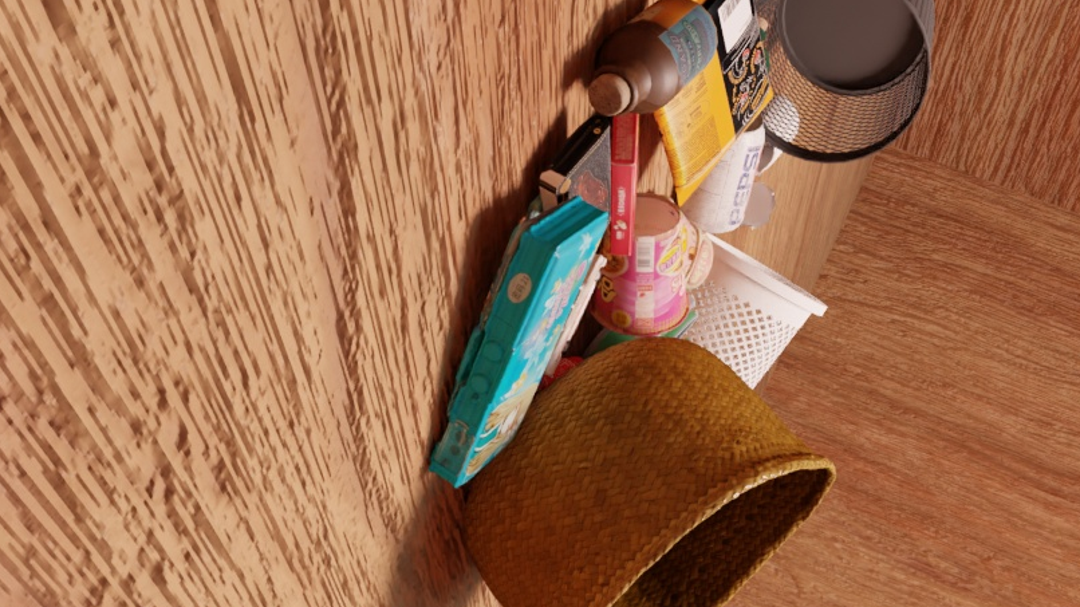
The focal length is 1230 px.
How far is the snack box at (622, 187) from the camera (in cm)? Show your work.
Opposite edges: (625, 114), (621, 261)
Physical size: about 12.4 cm
Apparent size = sqrt((625 - 621)^2 + (261 - 114)^2) = 147 px
Distance = focal length * physical size / apparent size = 1230 * 12.4 / 147 = 103.8 cm
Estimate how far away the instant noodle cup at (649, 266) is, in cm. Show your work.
Opposite edges: (670, 200), (612, 331)
Physical size: about 13.4 cm
Apparent size = sqrt((670 - 612)^2 + (331 - 200)^2) = 143 px
Distance = focal length * physical size / apparent size = 1230 * 13.4 / 143 = 115.3 cm
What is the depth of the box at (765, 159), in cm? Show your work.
Opposite edges: (776, 95), (741, 227)
Physical size: about 16.7 cm
Apparent size = sqrt((776 - 741)^2 + (227 - 95)^2) = 137 px
Distance = focal length * physical size / apparent size = 1230 * 16.7 / 137 = 149.9 cm
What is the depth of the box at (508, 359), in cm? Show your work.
Opposite edges: (584, 199), (449, 483)
Physical size: about 23.3 cm
Apparent size = sqrt((584 - 449)^2 + (483 - 199)^2) = 314 px
Distance = focal length * physical size / apparent size = 1230 * 23.3 / 314 = 91.3 cm
